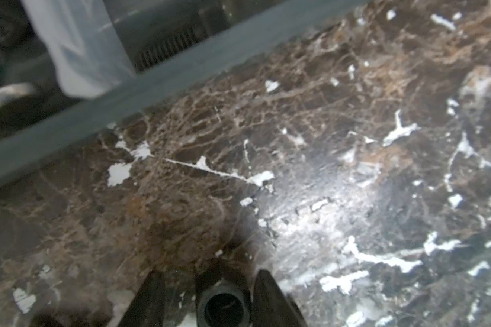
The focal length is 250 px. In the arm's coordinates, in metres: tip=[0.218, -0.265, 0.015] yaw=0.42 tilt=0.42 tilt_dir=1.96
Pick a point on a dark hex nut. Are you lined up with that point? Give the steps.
Dark hex nut: pixel (223, 311)
Where the gripper would land: (206, 288)
Gap right in the picture ≈ 0.006 m
Gap up in the picture ≈ -0.009 m
Picture right, in the arm's axes = (cos(yaw), sin(yaw)) = (cos(0.42), sin(0.42)) = (0.913, 0.408)
Picture up, in the arm's axes = (-sin(yaw), cos(yaw)) = (-0.408, 0.913)
Move = gap right × picture right + gap up × picture up = 0.006 × (0.913, 0.408) + (-0.009) × (-0.408, 0.913) = (0.009, -0.006) m
New position = tip + move = (0.218, -0.265) + (0.009, -0.006) = (0.227, -0.271) m
Distance to move = √(0.009² + (-0.006)²) = 0.011 m
Lined up (within 0.02 m)? 0.011 < 0.02, so yes
